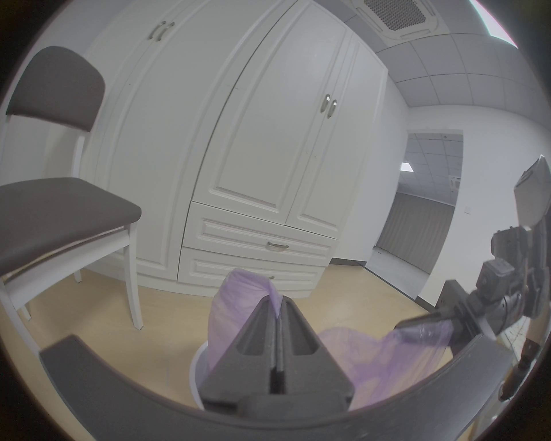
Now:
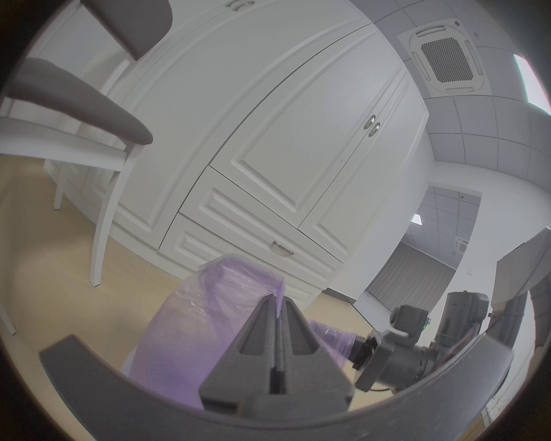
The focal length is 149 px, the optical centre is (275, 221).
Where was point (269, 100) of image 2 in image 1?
[222, 123]
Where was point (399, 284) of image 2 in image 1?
[406, 233]
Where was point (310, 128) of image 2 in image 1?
[268, 134]
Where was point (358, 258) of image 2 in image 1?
[356, 223]
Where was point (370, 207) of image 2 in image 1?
[348, 182]
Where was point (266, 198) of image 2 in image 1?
[249, 210]
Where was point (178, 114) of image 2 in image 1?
[148, 168]
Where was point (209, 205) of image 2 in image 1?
[204, 232]
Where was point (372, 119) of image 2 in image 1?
[327, 98]
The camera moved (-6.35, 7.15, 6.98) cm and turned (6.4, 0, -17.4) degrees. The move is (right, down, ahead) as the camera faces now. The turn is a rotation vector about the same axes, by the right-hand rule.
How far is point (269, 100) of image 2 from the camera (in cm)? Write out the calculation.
In image 1: (222, 123)
Lens distortion: too large to triangulate
Depth ≈ 40.9 cm
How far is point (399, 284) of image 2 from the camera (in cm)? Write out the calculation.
In image 1: (406, 233)
Lens distortion: too large to triangulate
Depth ≈ 448.3 cm
